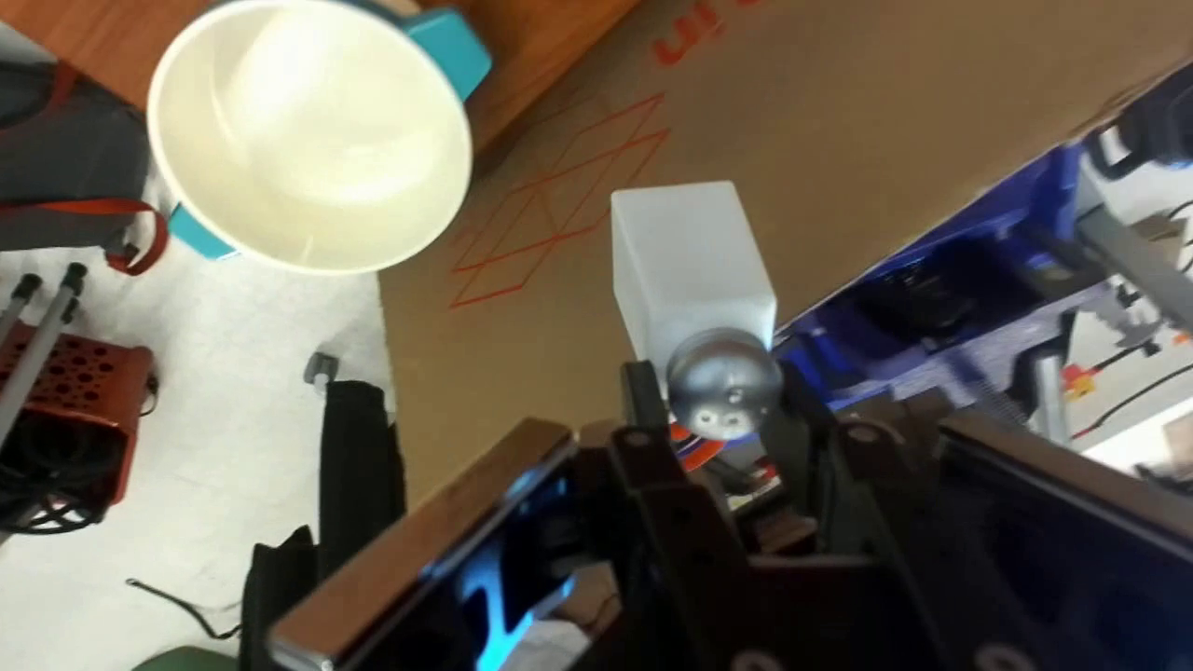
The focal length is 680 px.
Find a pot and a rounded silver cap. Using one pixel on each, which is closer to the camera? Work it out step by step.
Pot: at (316, 140), depth ~ 33.7 cm
Rounded silver cap: at (721, 381), depth ~ 14.8 cm
Compare the depths: 14.8 < 33.7
Closer to the camera: rounded silver cap
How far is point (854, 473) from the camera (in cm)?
11.0
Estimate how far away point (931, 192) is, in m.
0.241
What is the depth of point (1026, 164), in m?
0.227
